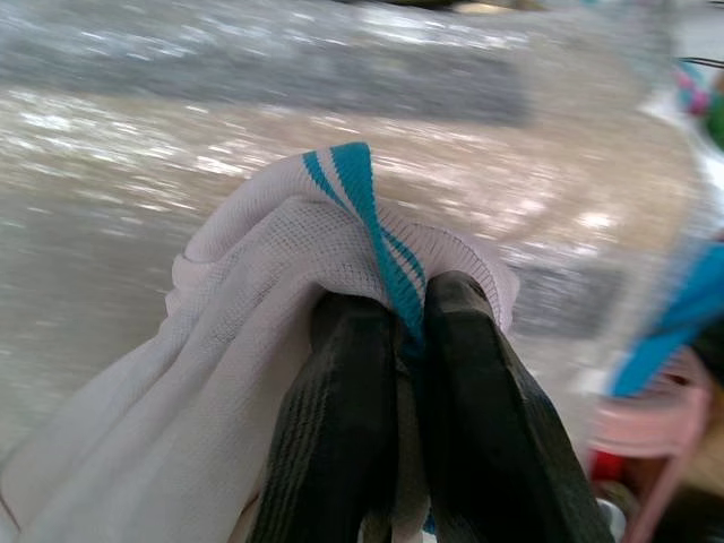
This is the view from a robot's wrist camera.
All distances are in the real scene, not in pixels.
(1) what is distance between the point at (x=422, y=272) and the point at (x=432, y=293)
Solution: 0.5 cm.
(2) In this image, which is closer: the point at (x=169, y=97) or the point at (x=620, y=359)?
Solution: The point at (x=169, y=97).
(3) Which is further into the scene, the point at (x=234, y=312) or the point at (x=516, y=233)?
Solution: The point at (x=516, y=233).
